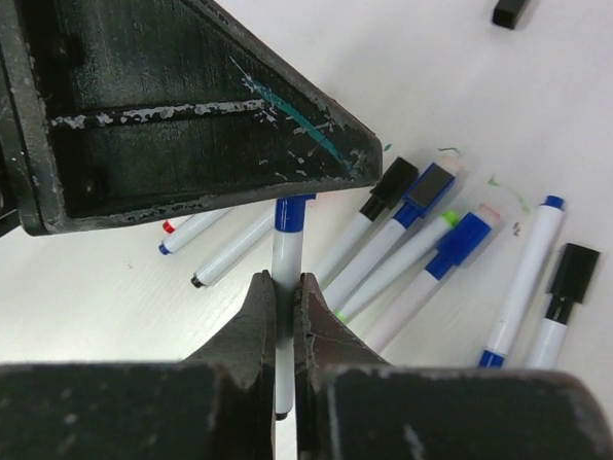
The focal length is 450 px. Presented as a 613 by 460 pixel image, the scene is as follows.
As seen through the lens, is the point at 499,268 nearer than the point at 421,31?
Yes

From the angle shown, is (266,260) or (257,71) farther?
(266,260)

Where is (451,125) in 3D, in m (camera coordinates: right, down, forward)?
(0.072, -0.052, 0.224)

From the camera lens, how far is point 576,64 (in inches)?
8.35

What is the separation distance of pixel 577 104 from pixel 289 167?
16.6 cm

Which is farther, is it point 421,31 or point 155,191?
point 421,31

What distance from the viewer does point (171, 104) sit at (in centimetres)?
10.1

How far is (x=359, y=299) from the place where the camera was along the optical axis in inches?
8.39

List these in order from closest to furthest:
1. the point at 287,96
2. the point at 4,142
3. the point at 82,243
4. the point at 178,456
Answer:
1. the point at 178,456
2. the point at 4,142
3. the point at 287,96
4. the point at 82,243

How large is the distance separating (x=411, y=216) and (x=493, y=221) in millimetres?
37

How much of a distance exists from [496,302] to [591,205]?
59 mm

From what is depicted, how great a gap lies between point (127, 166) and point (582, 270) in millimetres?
180

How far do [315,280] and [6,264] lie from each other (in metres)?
0.26

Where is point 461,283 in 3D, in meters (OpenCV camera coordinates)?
(0.072, 0.025, 0.208)

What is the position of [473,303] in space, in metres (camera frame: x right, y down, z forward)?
(0.076, 0.033, 0.205)

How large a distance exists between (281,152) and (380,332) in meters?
0.13

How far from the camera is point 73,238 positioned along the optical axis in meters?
0.28

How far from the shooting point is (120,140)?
3.90 inches

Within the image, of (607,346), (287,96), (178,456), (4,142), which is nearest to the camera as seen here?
(178,456)

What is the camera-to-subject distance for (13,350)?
28.0cm

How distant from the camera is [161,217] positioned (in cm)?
10.2

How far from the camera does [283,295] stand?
0.12 m

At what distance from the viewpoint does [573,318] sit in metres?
0.19
